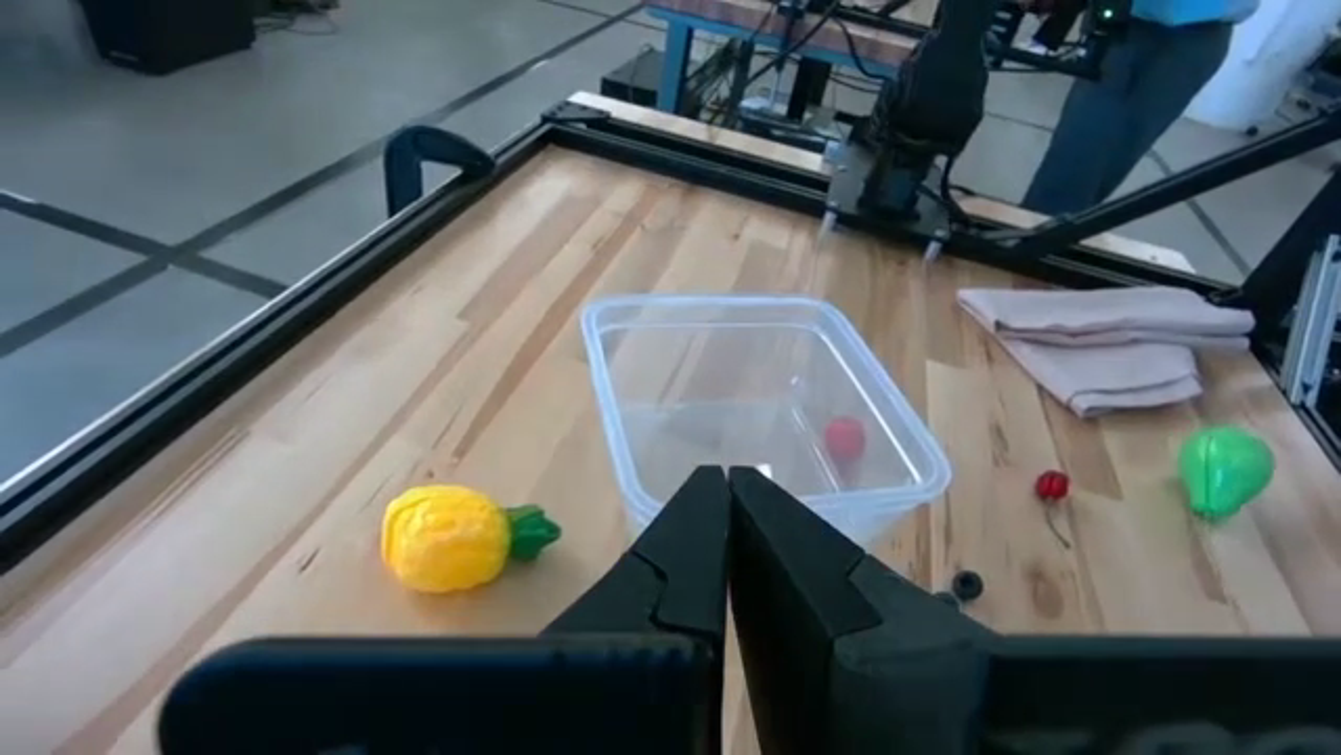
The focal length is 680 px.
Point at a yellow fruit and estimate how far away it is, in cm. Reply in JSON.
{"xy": [453, 535], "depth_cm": 29.6}
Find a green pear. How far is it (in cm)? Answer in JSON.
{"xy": [1226, 462], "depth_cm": 42.9}
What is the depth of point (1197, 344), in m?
0.568
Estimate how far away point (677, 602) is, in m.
0.063
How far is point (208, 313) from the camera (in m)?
1.838
